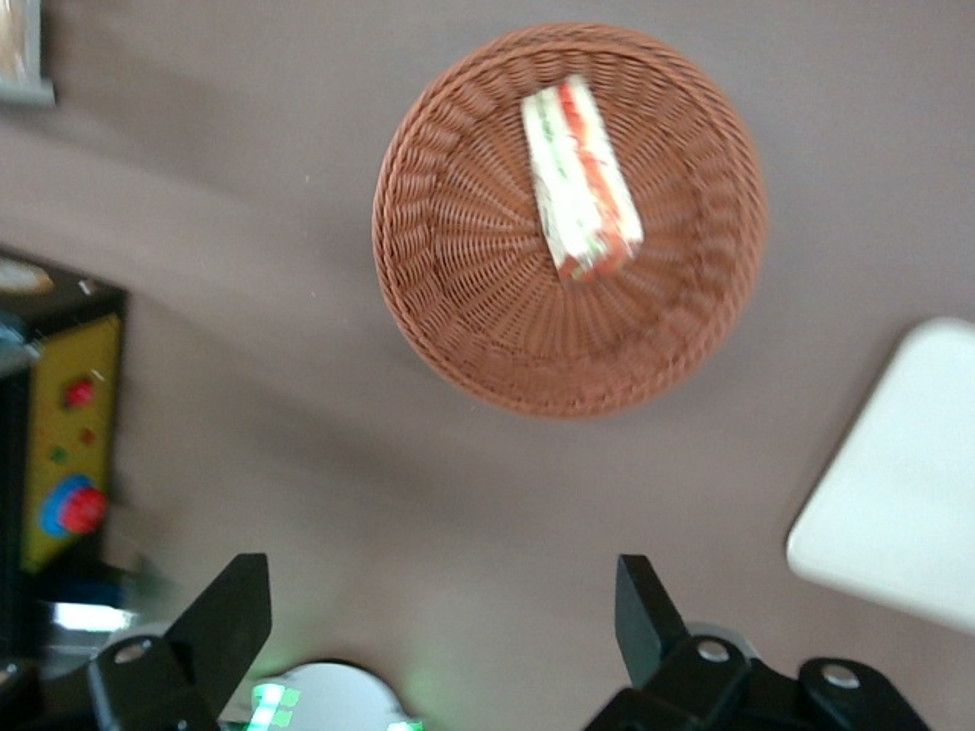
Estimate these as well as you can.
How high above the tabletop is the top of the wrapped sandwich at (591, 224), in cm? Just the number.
12.8
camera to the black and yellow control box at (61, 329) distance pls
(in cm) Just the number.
47.2
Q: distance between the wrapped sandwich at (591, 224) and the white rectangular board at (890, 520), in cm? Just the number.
43.4
